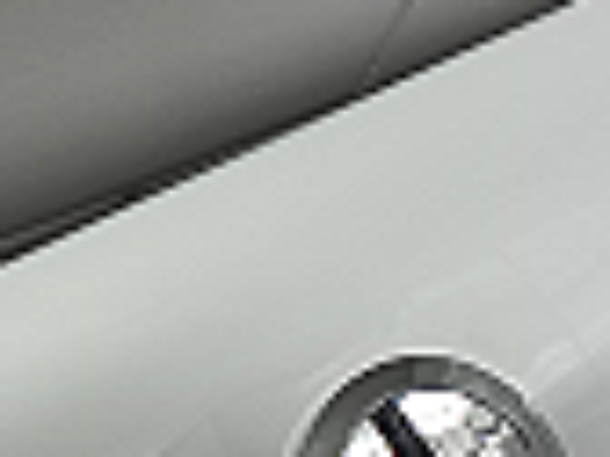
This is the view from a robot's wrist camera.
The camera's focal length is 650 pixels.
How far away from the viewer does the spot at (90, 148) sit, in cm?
Approximately 17 centimetres.

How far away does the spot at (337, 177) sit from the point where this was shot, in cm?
It's 19 centimetres away.

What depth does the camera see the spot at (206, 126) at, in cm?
Looks like 19 centimetres.

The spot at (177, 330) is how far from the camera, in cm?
I'd say 16 centimetres.

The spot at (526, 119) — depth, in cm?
Roughly 22 centimetres.

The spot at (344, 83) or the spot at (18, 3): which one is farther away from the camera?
I think the spot at (344, 83).

